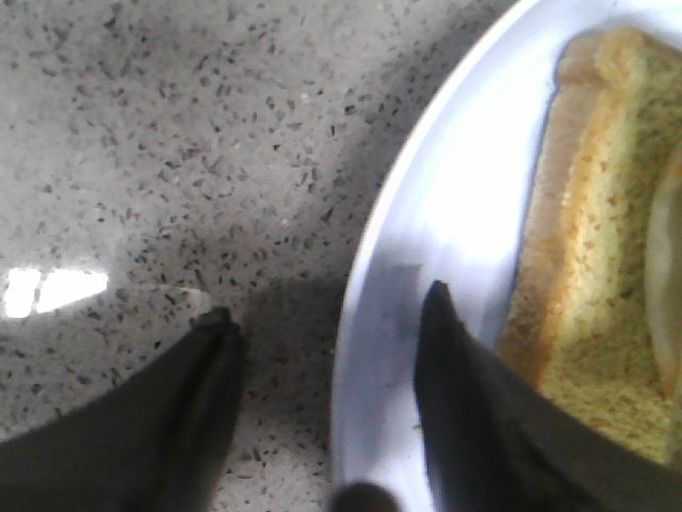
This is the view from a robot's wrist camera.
<question>how far is pixel (120,91) from the slice near (596,266) in real life</question>
<answer>11.8cm</answer>
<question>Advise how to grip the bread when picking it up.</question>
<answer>Grip it gently by its crust so that it doesn't get crushed or torn.</answer>
<question>I'd like the distance from the camera to the slice near (596,266).</question>
<answer>12.6cm</answer>
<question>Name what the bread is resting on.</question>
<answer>a white plate</answer>
<question>Tell me how far into the scene pixel (153,273) sits, measured from the camera.</question>
<answer>12.4cm</answer>
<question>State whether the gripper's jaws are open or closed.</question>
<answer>open</answer>
